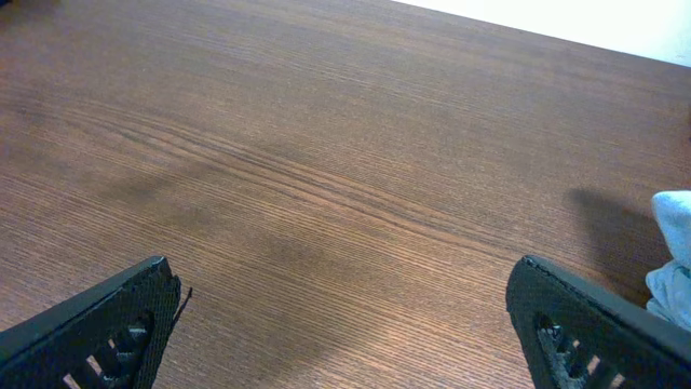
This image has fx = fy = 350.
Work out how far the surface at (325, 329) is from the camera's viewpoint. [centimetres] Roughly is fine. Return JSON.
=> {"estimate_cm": 22}
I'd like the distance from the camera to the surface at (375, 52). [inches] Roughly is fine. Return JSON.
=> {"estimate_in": 18}
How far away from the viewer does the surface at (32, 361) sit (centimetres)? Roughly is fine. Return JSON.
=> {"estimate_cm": 6}
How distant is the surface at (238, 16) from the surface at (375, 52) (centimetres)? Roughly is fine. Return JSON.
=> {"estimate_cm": 20}
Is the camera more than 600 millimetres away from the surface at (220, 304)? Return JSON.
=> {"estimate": false}
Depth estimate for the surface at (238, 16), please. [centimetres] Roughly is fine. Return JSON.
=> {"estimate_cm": 48}
